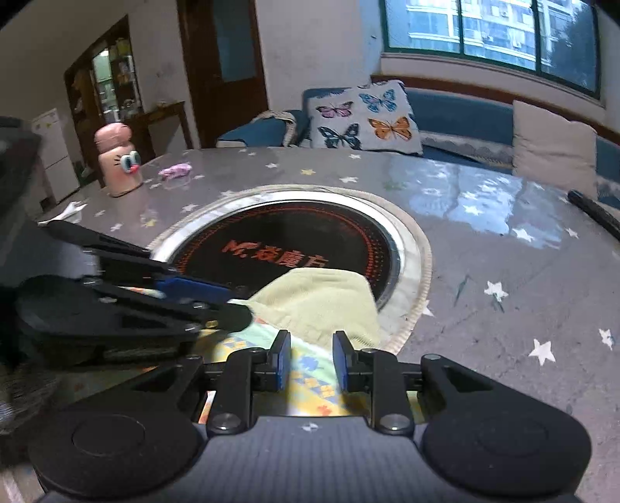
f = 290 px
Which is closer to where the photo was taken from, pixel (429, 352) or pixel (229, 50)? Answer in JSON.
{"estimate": "pixel (429, 352)"}

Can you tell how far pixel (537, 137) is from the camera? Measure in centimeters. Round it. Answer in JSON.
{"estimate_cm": 109}

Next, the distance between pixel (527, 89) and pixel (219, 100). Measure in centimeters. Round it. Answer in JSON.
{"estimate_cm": 270}

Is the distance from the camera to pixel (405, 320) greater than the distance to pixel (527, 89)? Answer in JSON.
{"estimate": false}

